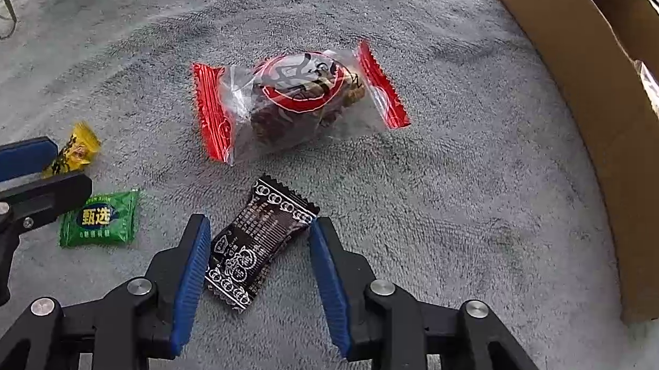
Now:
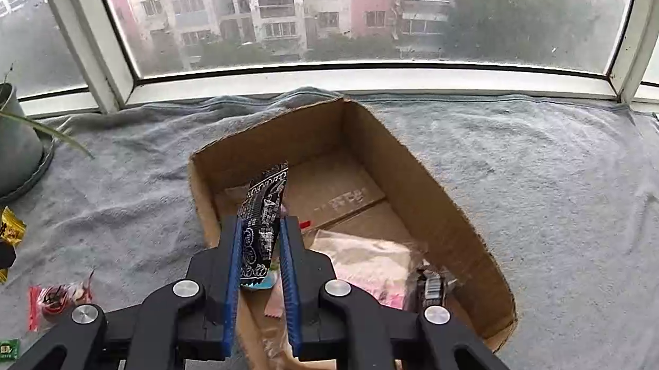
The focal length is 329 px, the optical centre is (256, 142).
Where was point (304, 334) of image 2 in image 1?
on the gripper
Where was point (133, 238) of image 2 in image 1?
[409, 10]
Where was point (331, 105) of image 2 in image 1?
out of view
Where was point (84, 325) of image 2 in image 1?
on the gripper
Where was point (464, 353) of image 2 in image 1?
on the gripper
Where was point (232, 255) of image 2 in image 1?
on the gripper
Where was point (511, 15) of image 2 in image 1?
out of view
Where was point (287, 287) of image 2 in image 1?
on the gripper
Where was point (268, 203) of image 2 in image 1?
moved
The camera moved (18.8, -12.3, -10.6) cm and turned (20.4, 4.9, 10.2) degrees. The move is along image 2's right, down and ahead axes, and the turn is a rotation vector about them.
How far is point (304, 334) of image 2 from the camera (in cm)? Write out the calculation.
Same point in image 1: it moves with the camera, so can't triangulate
Estimated depth ~ 6.7 cm
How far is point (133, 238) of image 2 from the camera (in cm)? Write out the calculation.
Same point in image 1: (409, 10)
Lens distortion: too large to triangulate
Estimated depth ~ 30.1 cm
